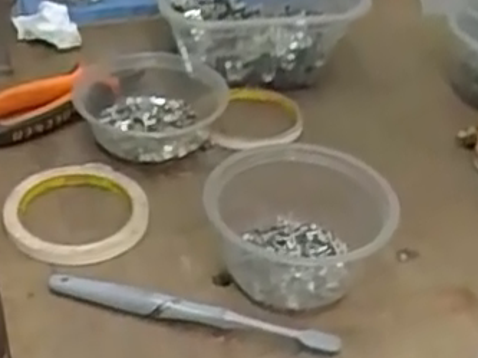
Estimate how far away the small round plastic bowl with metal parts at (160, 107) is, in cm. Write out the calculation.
Opposite edges: (74, 104), (227, 104)
True span parallel to the image plane ≈ 12.1 cm
Apparent span = 227 − 74 = 153 px
Focal length ≈ 850 px
Depth = focal length × true span / apparent span = 850 × 12.1 / 153 = 67.2 cm
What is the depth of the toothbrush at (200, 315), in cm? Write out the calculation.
Opposite edges: (49, 282), (340, 348)
True span parallel to the image plane ≈ 18.1 cm
Apparent span = √((340 − 49)² + (348 − 282)²) = 298 px
Depth = focal length × true span / apparent span = 850 × 18.1 / 298 = 51.6 cm
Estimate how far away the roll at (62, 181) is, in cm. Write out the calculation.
Opposite edges: (2, 214), (149, 214)
True span parallel to the image plane ≈ 10.2 cm
Apparent span = 149 − 2 = 147 px
Depth = focal length × true span / apparent span = 850 × 10.2 / 147 = 59.0 cm
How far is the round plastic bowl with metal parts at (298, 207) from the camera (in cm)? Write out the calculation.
Opposite edges: (204, 207), (400, 208)
True span parallel to the image plane ≈ 12.5 cm
Apparent span = √((400 − 204)² + (208 − 207)²) = 196 px
Depth = focal length × true span / apparent span = 850 × 12.5 / 196 = 54.2 cm
